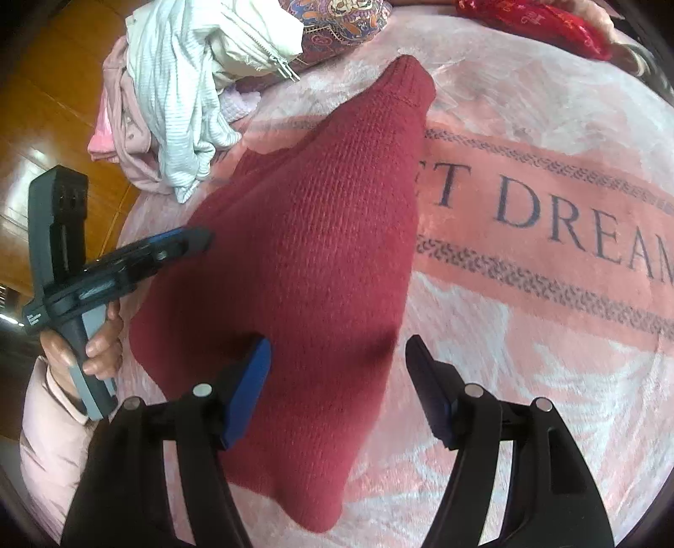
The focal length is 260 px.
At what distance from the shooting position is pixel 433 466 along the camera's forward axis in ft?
0.389

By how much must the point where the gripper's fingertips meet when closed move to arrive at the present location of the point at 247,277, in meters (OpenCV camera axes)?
(-0.049, -0.036, 0.003)

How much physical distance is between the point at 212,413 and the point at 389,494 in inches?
5.30

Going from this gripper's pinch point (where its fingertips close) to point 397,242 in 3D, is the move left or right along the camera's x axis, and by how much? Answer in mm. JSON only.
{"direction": "right", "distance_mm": 29}

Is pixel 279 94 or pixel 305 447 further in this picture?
pixel 279 94

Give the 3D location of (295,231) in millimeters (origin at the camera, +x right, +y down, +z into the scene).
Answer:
(-20, -22, 123)

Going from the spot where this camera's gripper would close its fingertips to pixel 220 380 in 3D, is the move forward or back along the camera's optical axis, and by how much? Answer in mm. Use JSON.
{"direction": "back", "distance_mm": 48}

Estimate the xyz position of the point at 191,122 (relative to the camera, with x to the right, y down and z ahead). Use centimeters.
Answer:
(-20.7, -21.9, 27.4)

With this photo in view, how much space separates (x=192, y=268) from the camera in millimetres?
159

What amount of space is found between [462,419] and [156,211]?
595 millimetres

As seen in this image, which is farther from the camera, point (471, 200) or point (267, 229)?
point (471, 200)

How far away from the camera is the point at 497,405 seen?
0.063 meters

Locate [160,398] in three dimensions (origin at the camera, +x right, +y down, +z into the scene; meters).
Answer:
(-0.236, 0.162, 0.256)

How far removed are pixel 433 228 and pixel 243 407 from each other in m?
0.156

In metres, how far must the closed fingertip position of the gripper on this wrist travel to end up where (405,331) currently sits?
0.051

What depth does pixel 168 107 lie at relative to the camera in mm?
238

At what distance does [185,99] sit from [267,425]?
0.379 m

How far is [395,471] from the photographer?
0.128 meters

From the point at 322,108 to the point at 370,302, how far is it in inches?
10.70

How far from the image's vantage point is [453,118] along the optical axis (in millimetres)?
191

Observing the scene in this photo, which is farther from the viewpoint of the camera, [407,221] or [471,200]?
[471,200]

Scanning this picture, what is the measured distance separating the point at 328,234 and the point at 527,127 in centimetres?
21.1

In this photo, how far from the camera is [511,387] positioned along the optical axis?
0.116m

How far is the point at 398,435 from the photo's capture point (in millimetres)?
136

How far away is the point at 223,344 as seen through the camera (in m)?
0.136

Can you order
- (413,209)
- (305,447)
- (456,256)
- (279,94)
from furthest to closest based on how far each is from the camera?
1. (279,94)
2. (456,256)
3. (413,209)
4. (305,447)

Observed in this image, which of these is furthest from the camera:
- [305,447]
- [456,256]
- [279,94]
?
[279,94]
